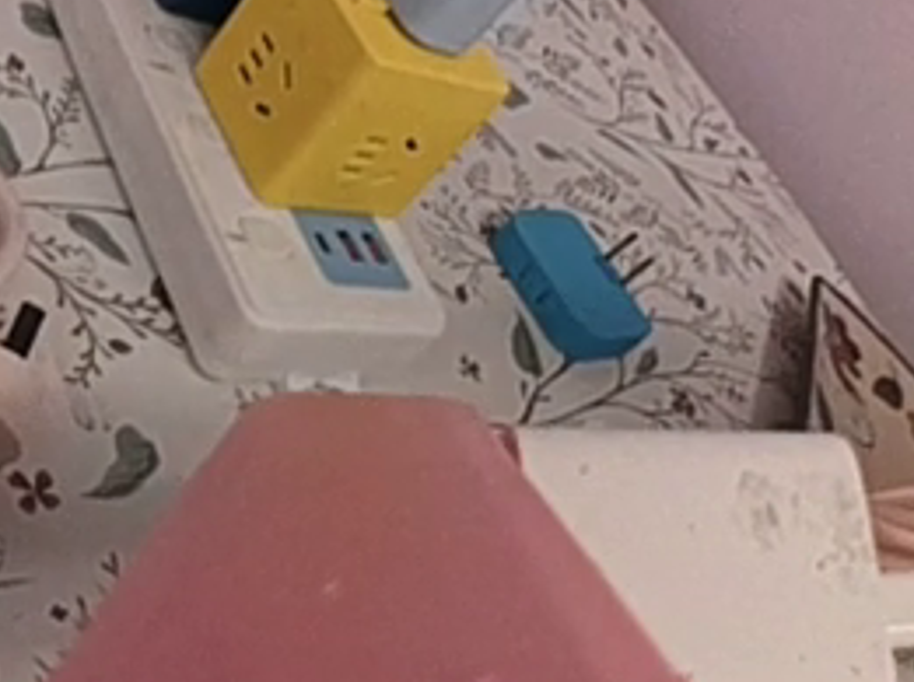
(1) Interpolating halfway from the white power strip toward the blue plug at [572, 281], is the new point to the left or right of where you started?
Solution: Right
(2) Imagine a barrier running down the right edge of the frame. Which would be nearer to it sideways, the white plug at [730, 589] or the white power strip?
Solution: The white plug
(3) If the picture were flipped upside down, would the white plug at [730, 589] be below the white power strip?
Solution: No
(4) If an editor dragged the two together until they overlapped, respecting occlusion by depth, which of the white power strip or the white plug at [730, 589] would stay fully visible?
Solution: The white plug
